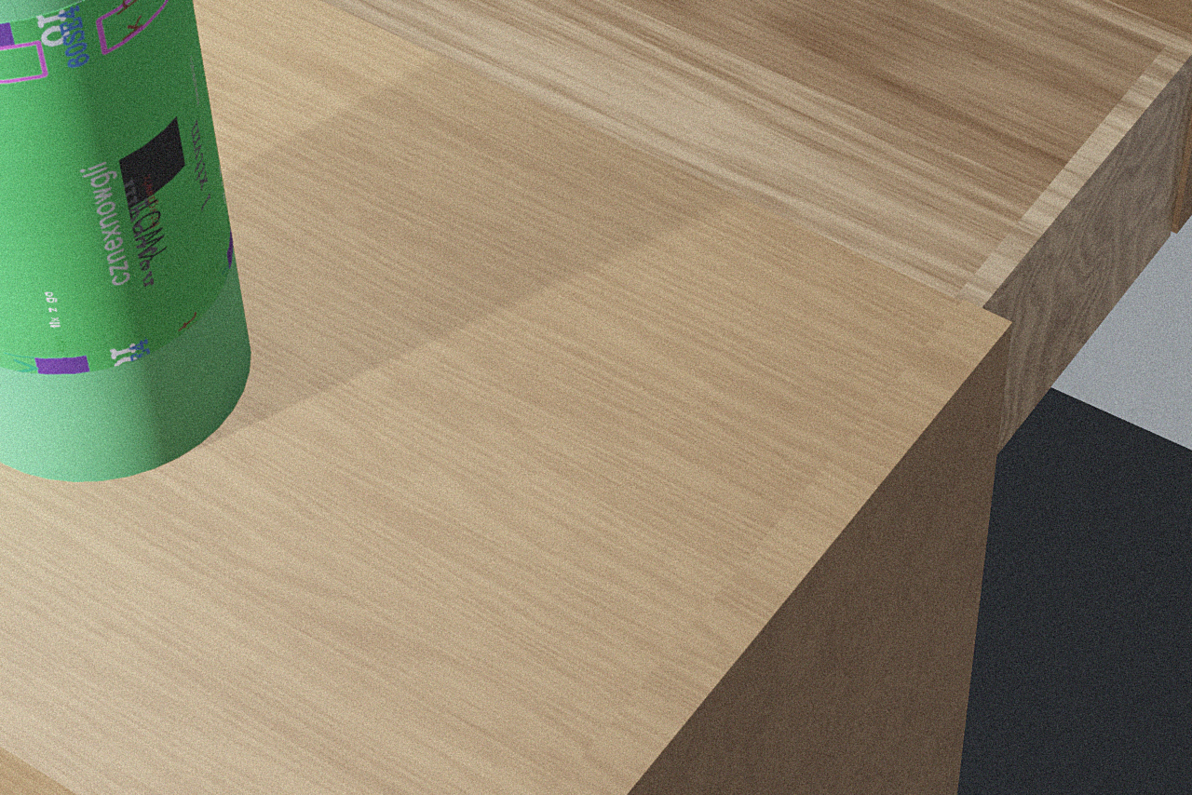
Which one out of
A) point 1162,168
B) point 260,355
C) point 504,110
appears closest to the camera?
point 260,355

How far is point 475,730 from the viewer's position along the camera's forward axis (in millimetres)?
688

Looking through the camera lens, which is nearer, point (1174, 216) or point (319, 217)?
point (319, 217)

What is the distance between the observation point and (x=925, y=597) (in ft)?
2.647

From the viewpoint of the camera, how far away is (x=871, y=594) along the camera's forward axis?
2.509ft

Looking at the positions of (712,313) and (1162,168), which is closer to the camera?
(712,313)

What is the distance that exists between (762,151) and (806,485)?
0.261m

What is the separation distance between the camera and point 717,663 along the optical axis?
2.291ft

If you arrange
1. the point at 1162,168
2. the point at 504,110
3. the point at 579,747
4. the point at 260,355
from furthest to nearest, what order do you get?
the point at 1162,168 → the point at 504,110 → the point at 260,355 → the point at 579,747

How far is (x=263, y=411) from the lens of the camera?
753 mm

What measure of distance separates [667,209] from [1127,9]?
0.183 metres

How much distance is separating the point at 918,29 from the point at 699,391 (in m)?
0.233

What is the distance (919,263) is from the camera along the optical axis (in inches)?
36.96

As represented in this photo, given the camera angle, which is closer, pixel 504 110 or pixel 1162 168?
pixel 504 110

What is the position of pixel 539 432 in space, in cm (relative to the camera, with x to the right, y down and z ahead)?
(-1.4, 0.9, 74.7)

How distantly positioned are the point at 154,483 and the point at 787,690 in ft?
0.537

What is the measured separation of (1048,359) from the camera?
89.3 centimetres

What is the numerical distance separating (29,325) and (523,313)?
136mm

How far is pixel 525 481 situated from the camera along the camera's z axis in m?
0.736

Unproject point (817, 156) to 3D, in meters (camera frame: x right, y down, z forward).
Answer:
(0.071, -0.078, 0.971)

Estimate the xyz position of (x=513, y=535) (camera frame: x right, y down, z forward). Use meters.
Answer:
(-0.020, 0.033, 0.725)

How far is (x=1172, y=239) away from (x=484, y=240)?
189.6cm

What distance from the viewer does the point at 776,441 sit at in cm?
74.3
